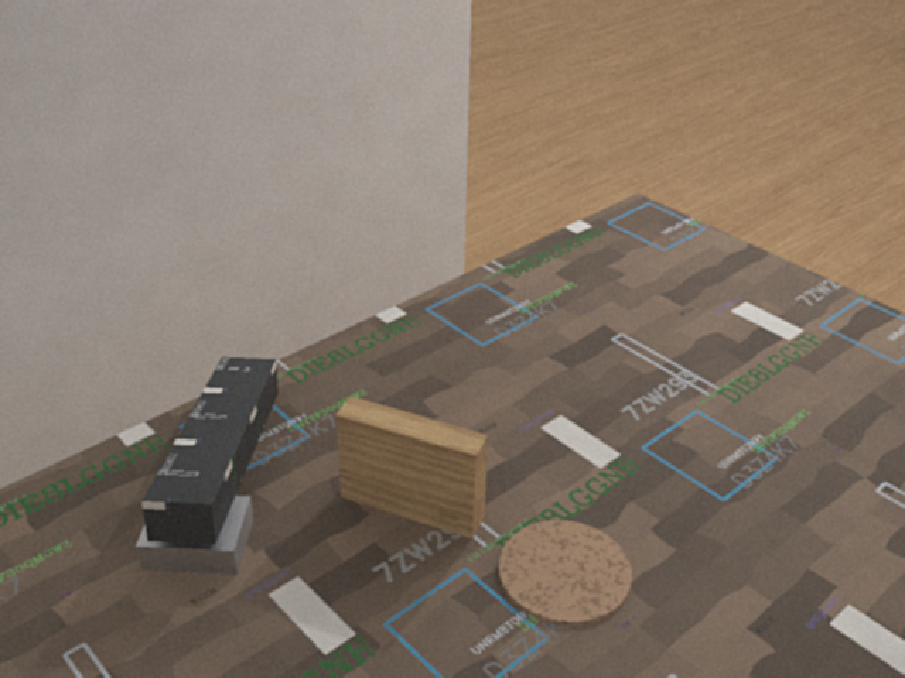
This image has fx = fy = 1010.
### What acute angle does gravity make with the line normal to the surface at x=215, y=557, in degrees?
approx. 88 degrees

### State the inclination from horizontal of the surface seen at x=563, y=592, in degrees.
approx. 0 degrees

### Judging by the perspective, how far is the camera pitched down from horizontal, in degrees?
approx. 35 degrees

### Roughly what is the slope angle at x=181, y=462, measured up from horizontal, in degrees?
approx. 9 degrees

